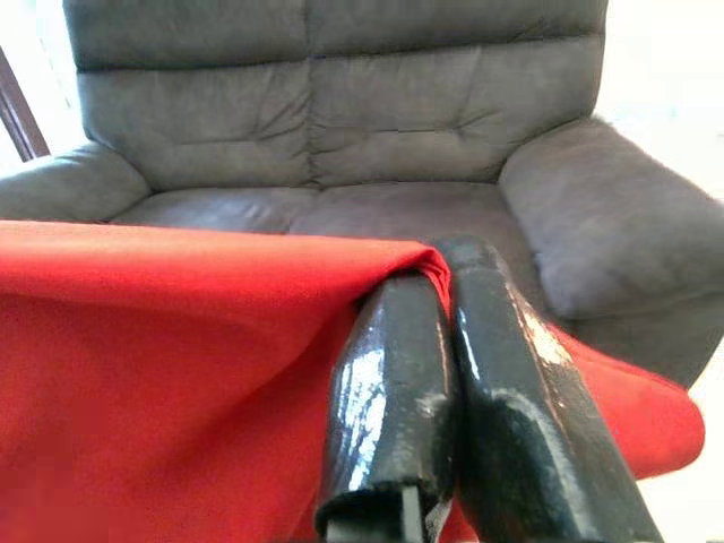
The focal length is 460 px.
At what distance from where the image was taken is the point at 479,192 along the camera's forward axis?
95.4 centimetres

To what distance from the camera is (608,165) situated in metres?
0.815

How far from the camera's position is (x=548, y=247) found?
2.432ft

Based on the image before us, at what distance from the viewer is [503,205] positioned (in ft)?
2.977

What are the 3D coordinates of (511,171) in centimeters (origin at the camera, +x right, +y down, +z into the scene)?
(30.7, -19.3, 94.6)

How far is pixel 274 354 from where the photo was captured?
8.8 centimetres

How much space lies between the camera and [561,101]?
3.166ft

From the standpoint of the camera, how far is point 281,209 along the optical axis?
952 millimetres

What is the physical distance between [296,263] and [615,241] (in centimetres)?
65.7

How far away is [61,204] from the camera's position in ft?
3.057

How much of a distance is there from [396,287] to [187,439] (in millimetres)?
74

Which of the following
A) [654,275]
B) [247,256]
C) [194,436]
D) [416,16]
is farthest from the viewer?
[416,16]

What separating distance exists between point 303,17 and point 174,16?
11.52 inches

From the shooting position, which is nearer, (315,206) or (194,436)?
(194,436)

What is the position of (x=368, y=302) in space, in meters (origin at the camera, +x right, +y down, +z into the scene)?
(0.001, 0.006, 0.071)

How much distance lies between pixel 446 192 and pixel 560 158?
22.5 cm

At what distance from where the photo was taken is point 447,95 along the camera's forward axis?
98.9 cm

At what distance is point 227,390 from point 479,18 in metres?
1.026

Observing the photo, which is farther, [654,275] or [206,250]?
[654,275]

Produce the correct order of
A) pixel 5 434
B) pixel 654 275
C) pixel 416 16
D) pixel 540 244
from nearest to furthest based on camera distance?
pixel 5 434
pixel 654 275
pixel 540 244
pixel 416 16

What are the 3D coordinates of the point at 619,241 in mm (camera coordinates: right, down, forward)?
(350, -32, 626)

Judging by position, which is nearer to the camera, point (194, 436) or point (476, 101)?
point (194, 436)

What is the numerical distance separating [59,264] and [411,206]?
0.836m
